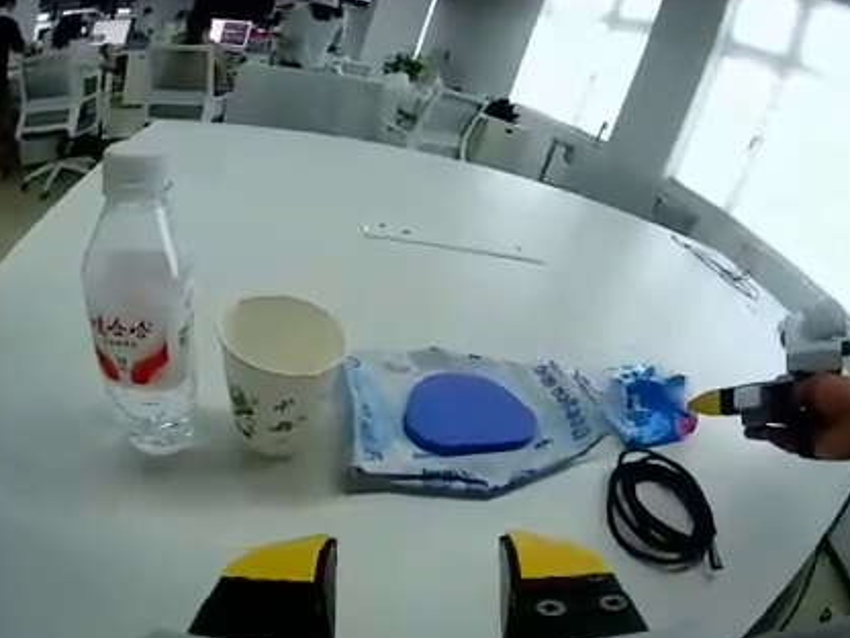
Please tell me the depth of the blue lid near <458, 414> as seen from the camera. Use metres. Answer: approx. 0.312 metres
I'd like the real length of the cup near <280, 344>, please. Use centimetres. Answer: approx. 9.4 centimetres
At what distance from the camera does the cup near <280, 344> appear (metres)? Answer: approx. 0.244 metres
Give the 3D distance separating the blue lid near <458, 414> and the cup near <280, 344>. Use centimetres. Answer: approx. 13.8 centimetres
